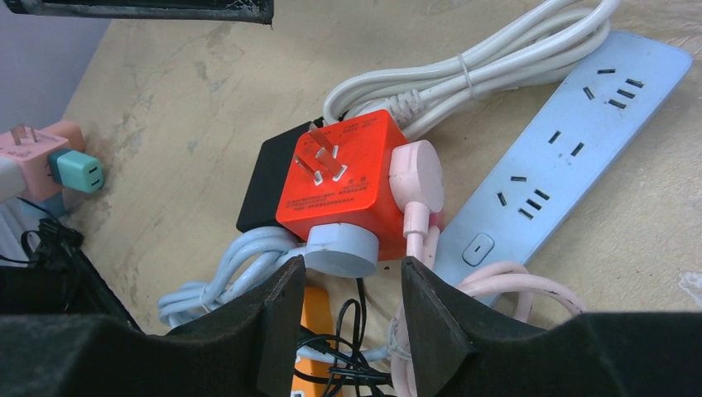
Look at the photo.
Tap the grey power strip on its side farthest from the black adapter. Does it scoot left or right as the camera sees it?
left

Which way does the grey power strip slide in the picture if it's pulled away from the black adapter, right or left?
right

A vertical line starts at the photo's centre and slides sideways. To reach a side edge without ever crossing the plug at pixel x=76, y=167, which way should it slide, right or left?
right

